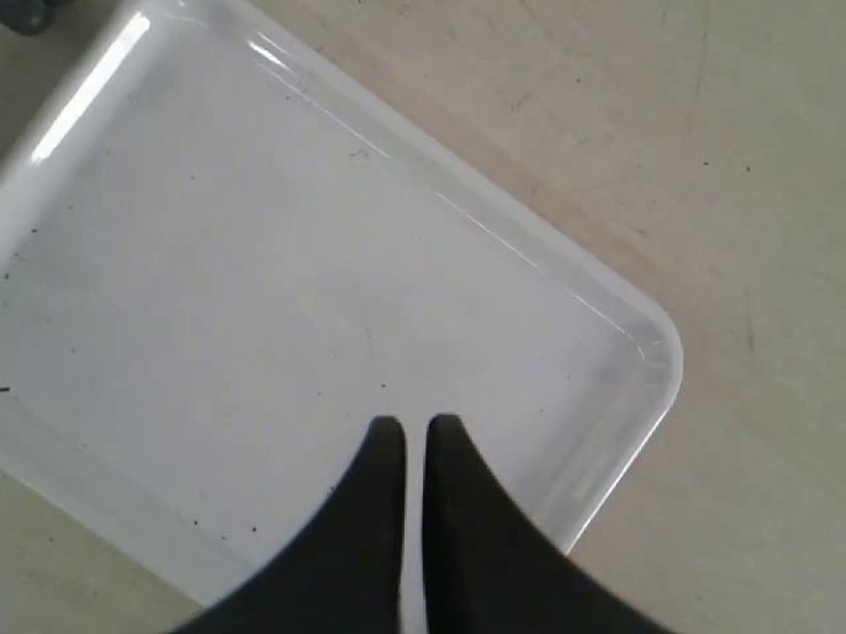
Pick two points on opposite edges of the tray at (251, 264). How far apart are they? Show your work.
Real span: about 20.0 cm
Edges: (139, 560), (439, 145)
Span in the image = sqrt((439 - 139)^2 + (560 - 145)^2) = 512 px
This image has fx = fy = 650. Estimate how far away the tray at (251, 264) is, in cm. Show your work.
Distance = focal length * real span / span in the image = 650 * 20.0 / 512 = 25.4 cm
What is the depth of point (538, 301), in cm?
26.1
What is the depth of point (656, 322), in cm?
25.9
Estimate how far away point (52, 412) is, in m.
0.26
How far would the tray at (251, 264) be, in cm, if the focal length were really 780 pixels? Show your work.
Distance = focal length * real span / span in the image = 780 * 20.0 / 512 = 30.5 cm
